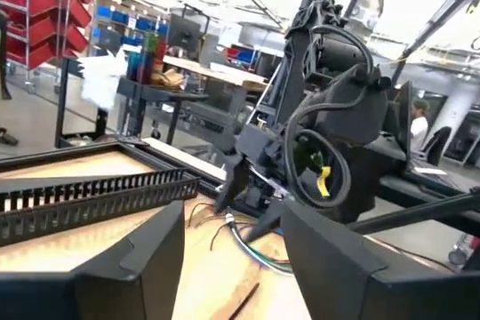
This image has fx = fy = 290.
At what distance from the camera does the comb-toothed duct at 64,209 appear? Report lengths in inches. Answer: I'd say 15.3 in.
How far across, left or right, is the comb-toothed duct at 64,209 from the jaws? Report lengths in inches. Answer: Probably 8.1 in to the left.
